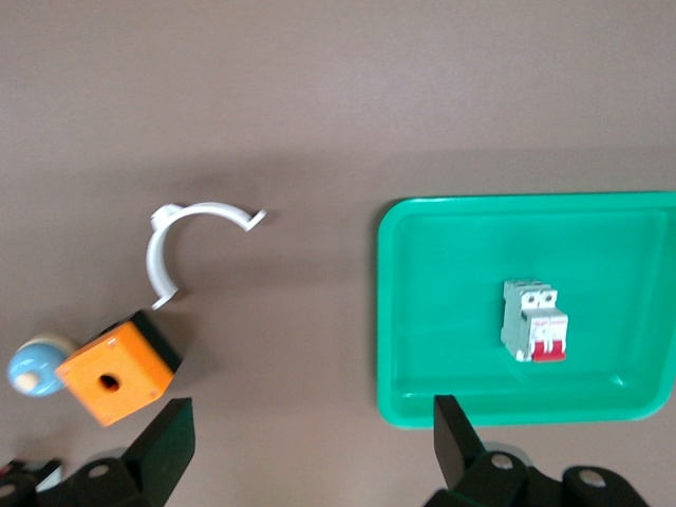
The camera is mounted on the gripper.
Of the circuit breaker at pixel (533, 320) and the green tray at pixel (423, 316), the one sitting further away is the green tray.
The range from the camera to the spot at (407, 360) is 46.8 centimeters.
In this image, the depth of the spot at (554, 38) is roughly 37.0 centimeters.
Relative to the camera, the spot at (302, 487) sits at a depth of 52.4 centimeters.
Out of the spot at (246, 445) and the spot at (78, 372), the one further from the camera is the spot at (246, 445).
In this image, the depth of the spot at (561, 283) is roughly 44.3 centimeters.
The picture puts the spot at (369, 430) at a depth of 49.9 centimeters.
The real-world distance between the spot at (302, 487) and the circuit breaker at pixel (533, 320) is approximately 36.0 centimeters.
